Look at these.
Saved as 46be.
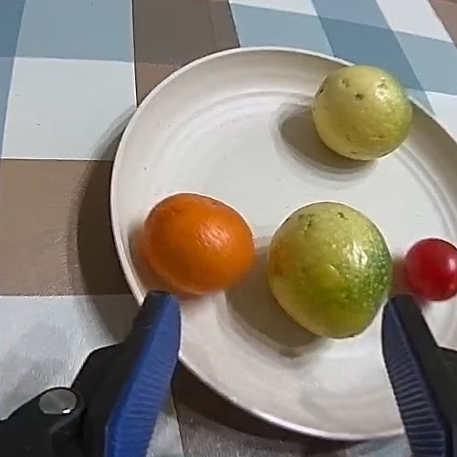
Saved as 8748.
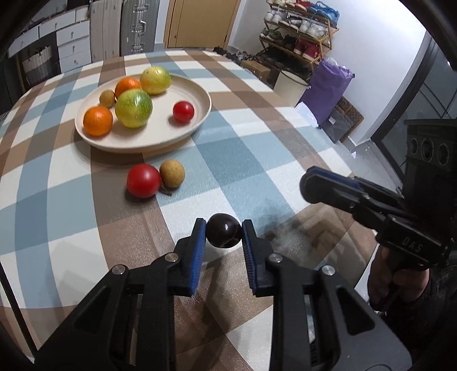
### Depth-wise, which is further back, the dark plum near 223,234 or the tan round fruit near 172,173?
The tan round fruit

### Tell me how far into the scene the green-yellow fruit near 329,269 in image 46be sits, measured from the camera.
7.0 inches

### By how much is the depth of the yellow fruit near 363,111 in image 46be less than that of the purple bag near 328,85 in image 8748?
29.6 inches

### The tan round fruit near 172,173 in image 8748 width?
0.9 inches

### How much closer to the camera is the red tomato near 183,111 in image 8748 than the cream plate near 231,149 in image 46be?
1.5 inches

